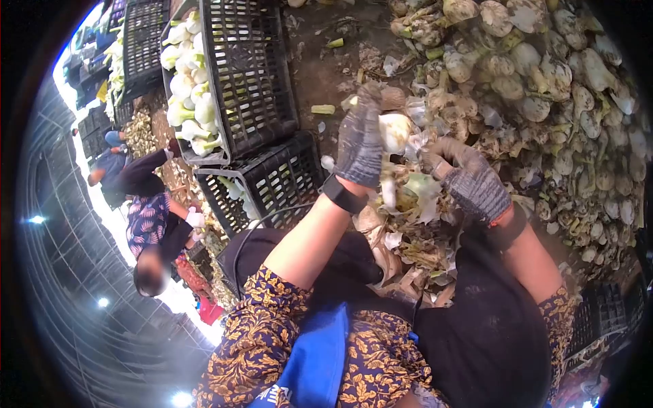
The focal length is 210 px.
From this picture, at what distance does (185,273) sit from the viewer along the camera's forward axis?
1944 mm

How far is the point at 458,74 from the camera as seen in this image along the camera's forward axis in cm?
22.9

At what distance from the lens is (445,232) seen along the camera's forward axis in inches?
16.32

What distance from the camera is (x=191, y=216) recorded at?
3.178 ft

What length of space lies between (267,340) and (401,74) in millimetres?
468

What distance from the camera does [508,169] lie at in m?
0.32

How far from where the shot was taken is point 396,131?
220 millimetres

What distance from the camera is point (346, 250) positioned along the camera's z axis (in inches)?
18.36

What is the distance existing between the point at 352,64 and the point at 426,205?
32.5 centimetres

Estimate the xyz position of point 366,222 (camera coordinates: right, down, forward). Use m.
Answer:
(0.064, 0.029, 0.520)

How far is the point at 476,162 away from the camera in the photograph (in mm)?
195

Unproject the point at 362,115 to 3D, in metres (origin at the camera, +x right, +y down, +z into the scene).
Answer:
(0.021, -0.094, 0.191)

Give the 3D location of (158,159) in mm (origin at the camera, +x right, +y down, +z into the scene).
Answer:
(-1161, -327, 917)

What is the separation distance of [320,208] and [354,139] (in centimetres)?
8.7

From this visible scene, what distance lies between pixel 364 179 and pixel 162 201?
3.885 feet

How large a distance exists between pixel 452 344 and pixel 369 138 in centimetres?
22.9

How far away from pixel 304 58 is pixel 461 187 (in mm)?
453

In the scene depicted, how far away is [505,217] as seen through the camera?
0.18 m
